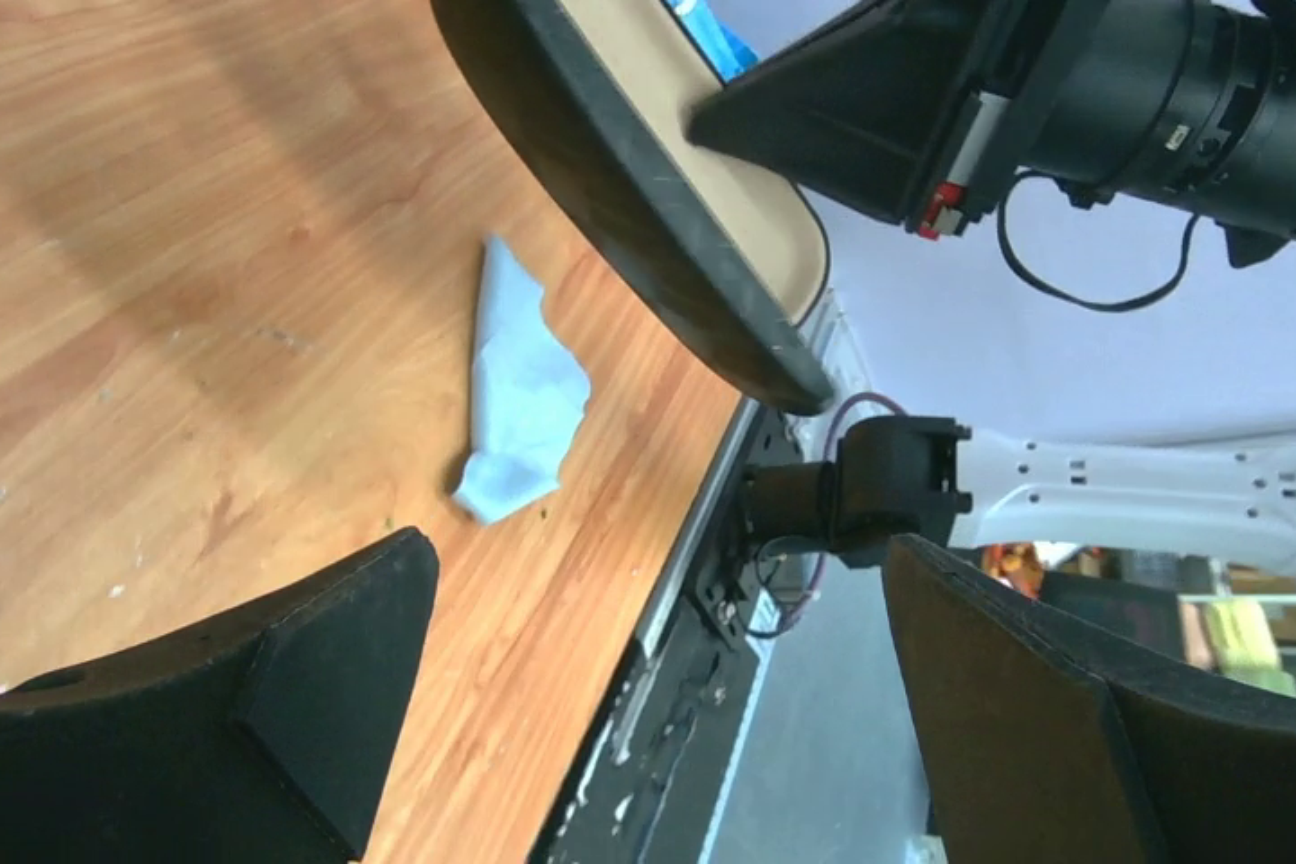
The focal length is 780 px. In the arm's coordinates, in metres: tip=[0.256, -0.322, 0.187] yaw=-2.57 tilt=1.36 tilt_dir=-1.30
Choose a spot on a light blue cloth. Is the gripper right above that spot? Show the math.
Light blue cloth: pixel (531, 387)
Where the gripper would land: (215, 594)
Gap right in the picture ≈ 0.127 m
Gap up in the picture ≈ 0.117 m
Picture right, in the arm's axes = (cos(yaw), sin(yaw)) = (cos(-2.57), sin(-2.57)) = (-0.841, -0.541)
Picture up, in the arm's axes = (-sin(yaw), cos(yaw)) = (0.541, -0.841)
Move = gap right * picture right + gap up * picture up = 0.127 * (-0.841, -0.541) + 0.117 * (0.541, -0.841) = (-0.044, -0.167) m
New position = tip + move = (0.256, -0.322) + (-0.044, -0.167) = (0.212, -0.489) m
Length of the move = sqrt((-0.044)^2 + (-0.167)^2) = 0.173 m
Lined up (within 0.02 m)? 0.173 >= 0.02, so no
